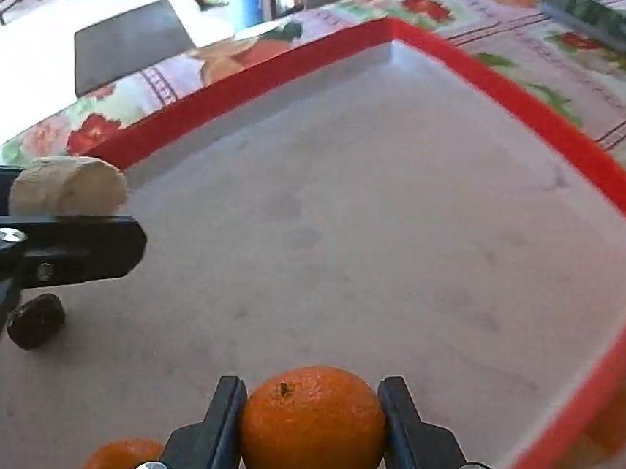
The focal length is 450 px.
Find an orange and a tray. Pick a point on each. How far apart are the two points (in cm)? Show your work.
Orange: pixel (311, 424), depth ≈ 9.5 cm
Tray: pixel (368, 204), depth ≈ 19.1 cm
Gap across the image ≈ 6.8 cm
Depth gap = 19.1 - 9.5 = 9.6 cm
Distance = sqrt(gap across the image^2 + depth gap^2) = sqrt(6.8^2 + 9.6^2) = 11.8 cm
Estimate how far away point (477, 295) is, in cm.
16.7
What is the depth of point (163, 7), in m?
0.92
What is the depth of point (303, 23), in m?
0.27
